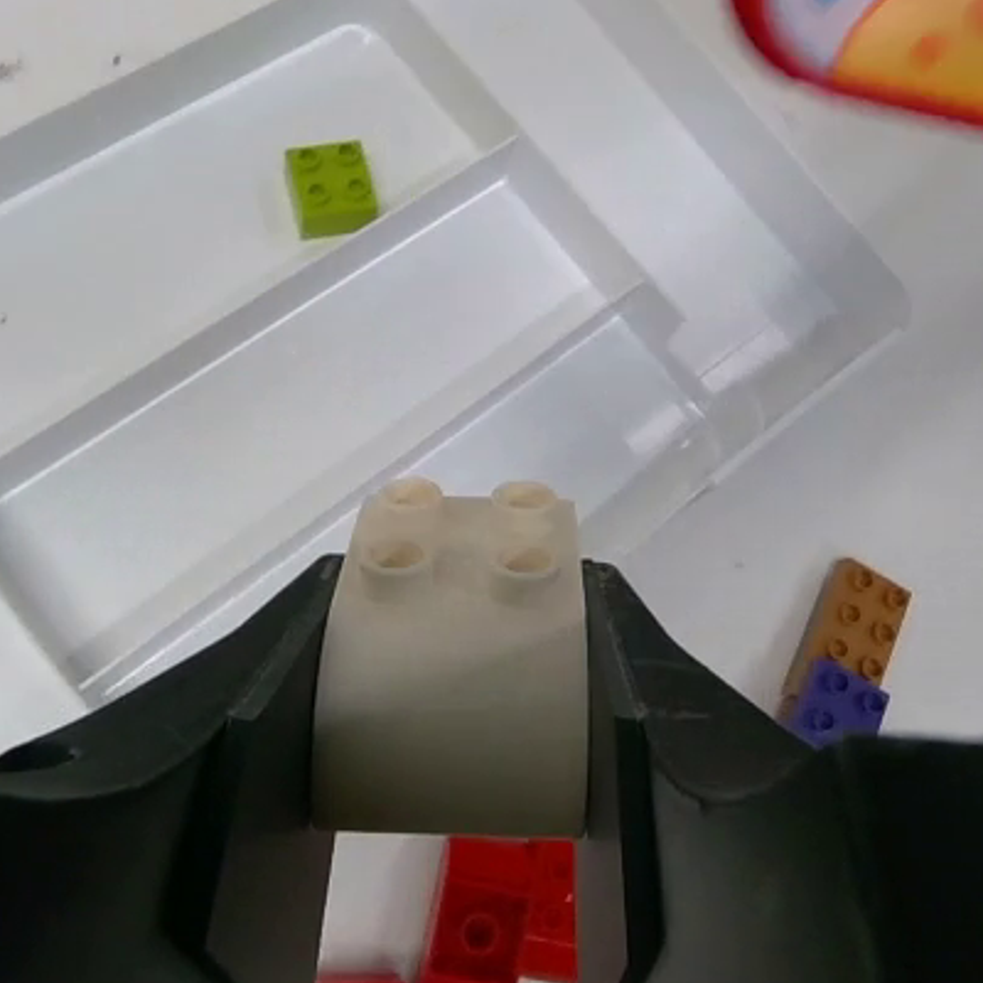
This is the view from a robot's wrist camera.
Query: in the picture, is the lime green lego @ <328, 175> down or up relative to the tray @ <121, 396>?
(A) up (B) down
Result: A
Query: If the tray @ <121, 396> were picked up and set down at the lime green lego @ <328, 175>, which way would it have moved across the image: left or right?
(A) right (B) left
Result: A
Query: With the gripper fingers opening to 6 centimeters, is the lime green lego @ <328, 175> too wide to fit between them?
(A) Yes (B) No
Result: B
